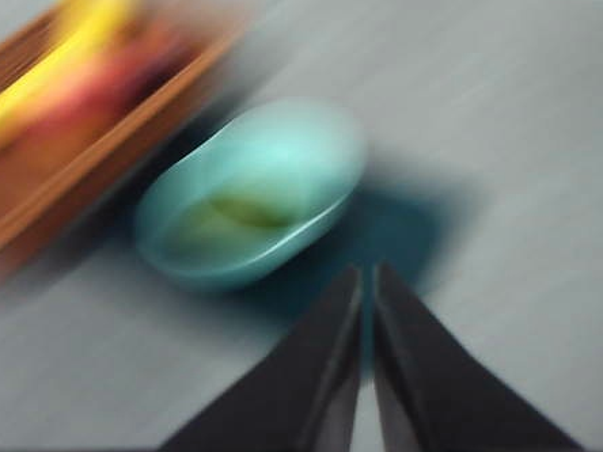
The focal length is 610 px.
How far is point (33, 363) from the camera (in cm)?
41.2
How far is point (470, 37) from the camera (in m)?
0.64
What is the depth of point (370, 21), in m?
0.68
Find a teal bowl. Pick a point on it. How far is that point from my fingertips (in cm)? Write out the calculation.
Where the fingertips would meet: pixel (368, 285), depth ≈ 12.3 cm
Teal bowl: pixel (269, 183), depth ≈ 48.1 cm
Forward = object depth − fingertip depth = 48.1 − 12.3 = 35.8 cm
Right of the fingertips ≈ -7.5 cm
Down from the fingertips ≈ 0.6 cm
Straight-line distance = √(forward² + right² + down²) = √(35.8² + (-7.5)² + 0.6²) = 36.6 cm
